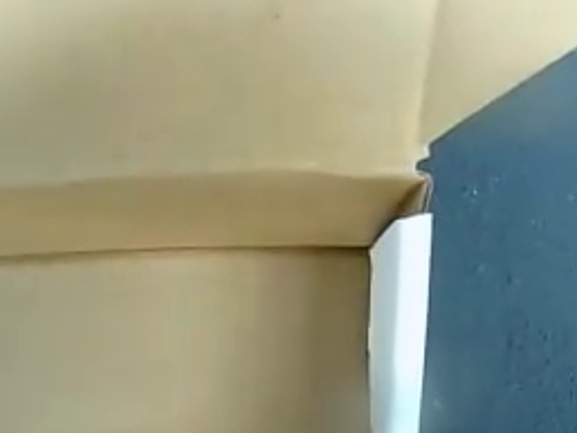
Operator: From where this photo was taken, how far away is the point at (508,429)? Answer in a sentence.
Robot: I'd say 94 mm.
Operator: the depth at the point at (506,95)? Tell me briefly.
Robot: About 109 mm.
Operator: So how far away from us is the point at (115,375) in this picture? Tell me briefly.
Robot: Approximately 97 mm.
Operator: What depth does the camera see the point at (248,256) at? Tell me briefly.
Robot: Estimated at 102 mm.
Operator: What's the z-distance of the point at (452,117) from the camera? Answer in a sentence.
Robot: The camera is 108 mm from the point at (452,117).
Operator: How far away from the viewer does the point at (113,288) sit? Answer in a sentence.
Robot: It's roughly 101 mm from the lens.
